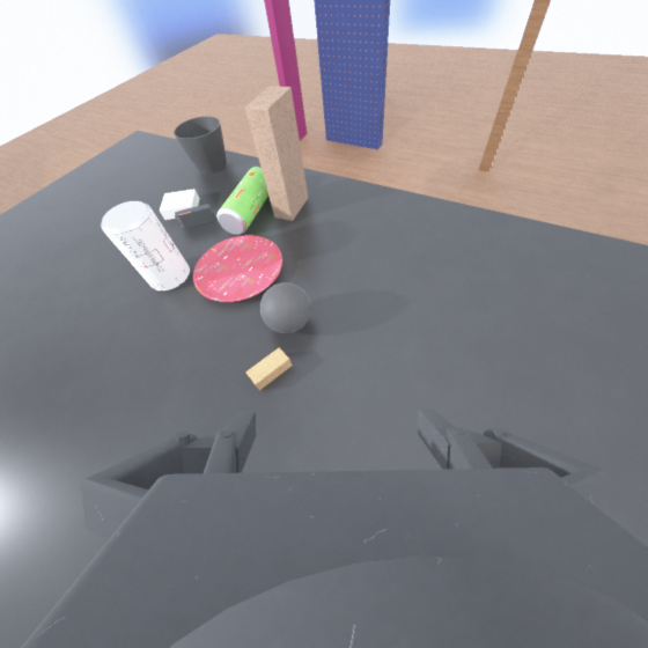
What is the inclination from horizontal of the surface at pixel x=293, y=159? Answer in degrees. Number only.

90

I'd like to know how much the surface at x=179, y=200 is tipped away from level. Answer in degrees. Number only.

1

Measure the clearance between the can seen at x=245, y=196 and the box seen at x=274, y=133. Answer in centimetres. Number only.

2.5

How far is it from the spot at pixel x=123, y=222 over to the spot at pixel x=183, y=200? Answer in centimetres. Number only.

22.0

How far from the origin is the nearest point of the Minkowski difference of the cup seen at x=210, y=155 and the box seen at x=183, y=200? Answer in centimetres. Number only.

8.3

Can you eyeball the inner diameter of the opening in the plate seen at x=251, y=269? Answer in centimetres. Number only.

13.8

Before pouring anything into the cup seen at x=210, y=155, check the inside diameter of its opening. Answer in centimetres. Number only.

9.1

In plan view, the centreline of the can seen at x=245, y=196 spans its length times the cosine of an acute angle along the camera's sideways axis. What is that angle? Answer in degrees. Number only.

73

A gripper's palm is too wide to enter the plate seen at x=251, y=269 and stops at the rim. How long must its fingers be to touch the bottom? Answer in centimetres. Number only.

0.8

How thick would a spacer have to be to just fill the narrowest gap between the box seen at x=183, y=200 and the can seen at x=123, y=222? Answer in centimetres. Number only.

12.6

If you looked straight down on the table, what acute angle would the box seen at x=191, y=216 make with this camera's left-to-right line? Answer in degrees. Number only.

14

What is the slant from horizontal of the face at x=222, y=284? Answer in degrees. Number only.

0

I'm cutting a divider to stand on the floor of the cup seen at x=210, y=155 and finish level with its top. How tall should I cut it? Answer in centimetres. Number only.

7.8

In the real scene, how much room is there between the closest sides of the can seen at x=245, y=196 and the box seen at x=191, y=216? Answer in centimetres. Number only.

3.1

